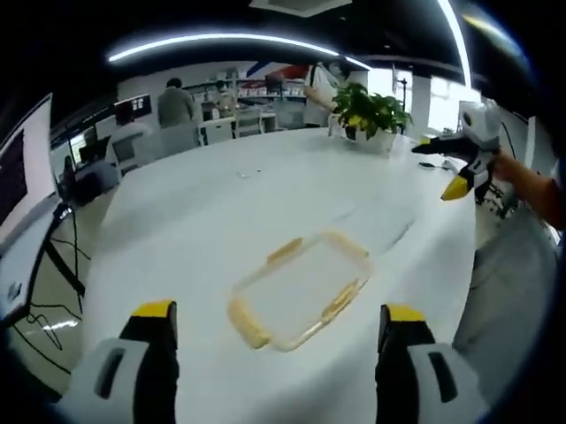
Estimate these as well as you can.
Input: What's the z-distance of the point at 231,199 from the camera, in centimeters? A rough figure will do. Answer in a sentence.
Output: It's about 42 centimeters away.
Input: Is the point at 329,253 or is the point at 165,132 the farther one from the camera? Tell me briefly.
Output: The point at 165,132, I'd say.
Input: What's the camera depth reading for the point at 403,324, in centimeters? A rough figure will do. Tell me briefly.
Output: Looks like 7 centimeters.
